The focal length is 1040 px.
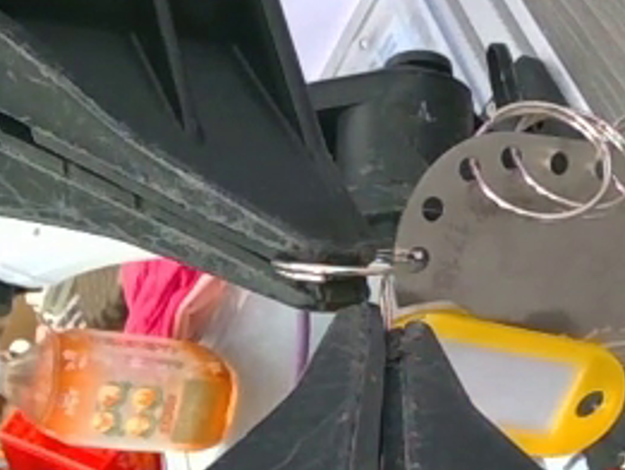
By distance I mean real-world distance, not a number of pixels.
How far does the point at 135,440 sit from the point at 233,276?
2.273 ft

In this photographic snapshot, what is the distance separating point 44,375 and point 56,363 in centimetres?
1.2

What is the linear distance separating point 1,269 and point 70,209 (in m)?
0.38

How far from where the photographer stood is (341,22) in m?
0.80

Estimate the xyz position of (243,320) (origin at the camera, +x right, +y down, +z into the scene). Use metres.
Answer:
(-0.056, 0.072, 0.891)

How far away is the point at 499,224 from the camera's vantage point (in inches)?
6.48

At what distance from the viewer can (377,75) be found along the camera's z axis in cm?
45.0

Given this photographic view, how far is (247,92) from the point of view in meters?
0.20

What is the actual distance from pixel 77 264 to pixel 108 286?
550 mm

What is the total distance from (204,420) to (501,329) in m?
0.71

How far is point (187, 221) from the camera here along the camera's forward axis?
17.2 centimetres

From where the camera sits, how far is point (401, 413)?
0.340 ft

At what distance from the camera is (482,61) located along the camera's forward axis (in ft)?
2.04

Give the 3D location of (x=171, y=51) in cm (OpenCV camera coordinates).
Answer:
(-2.5, -3.3, 19.1)

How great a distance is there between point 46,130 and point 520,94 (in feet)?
1.39

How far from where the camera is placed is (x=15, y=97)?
177 mm

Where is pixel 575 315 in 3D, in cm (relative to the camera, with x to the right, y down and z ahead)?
(4.5, 1.4, 17.3)

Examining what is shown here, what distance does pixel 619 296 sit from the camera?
0.17 metres
